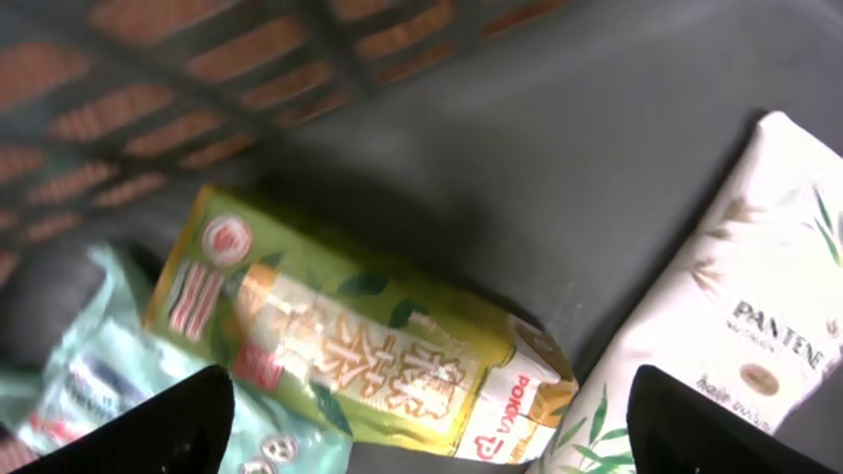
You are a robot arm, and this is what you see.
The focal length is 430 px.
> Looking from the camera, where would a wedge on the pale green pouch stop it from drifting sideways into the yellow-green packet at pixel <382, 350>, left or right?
right
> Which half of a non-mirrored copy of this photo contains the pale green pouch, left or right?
left
